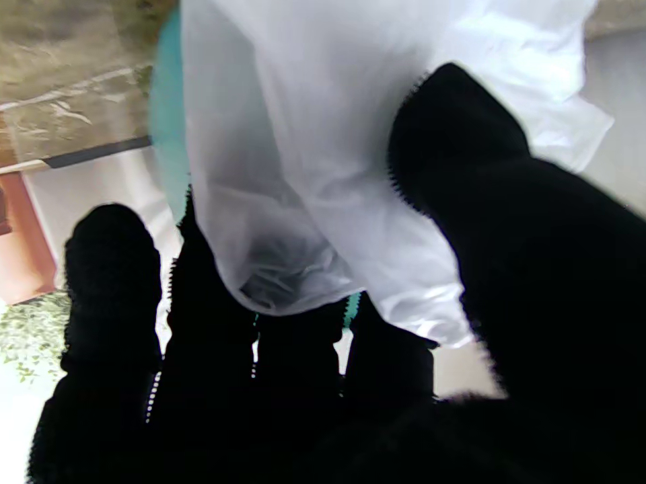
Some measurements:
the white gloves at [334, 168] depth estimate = 0.091 metres
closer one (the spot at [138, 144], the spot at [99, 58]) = the spot at [99, 58]
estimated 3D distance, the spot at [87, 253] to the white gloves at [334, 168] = 0.065 metres
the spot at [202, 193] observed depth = 0.091 metres
